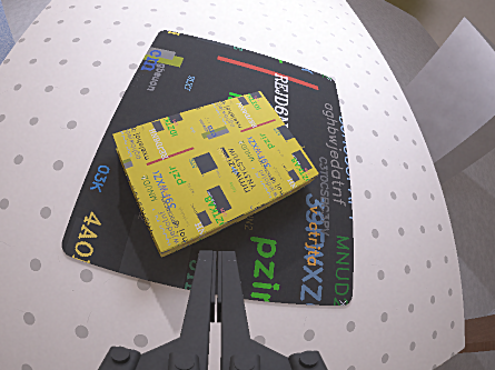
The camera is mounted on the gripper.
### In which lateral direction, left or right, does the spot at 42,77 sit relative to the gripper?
left

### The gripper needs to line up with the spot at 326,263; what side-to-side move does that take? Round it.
right 13 centimeters

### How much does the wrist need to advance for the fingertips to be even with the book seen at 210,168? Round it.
~17 centimeters

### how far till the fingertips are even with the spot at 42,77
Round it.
~25 centimeters

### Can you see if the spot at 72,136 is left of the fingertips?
yes

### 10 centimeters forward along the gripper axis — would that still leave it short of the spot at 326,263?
yes

